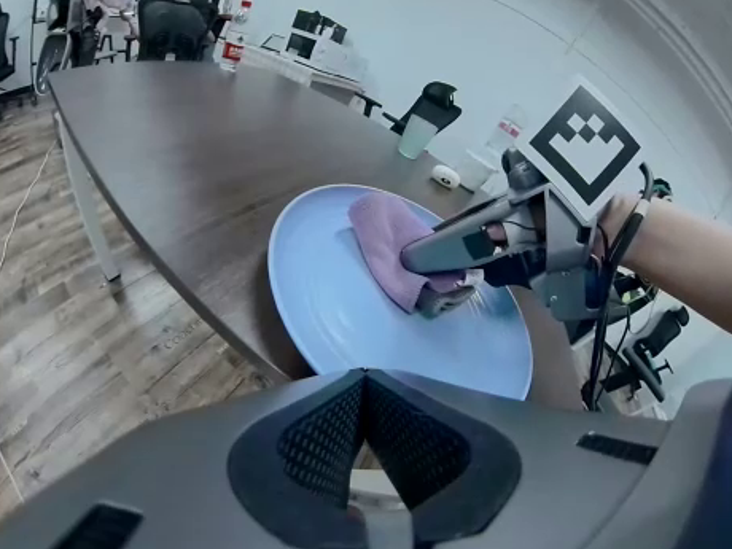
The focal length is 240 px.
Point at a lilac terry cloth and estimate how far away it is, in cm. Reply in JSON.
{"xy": [385, 225], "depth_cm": 21.4}
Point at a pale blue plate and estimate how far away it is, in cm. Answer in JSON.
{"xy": [344, 325], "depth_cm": 17.0}
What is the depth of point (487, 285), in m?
0.262
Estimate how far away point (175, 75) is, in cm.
41.8
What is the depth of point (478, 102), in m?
2.032
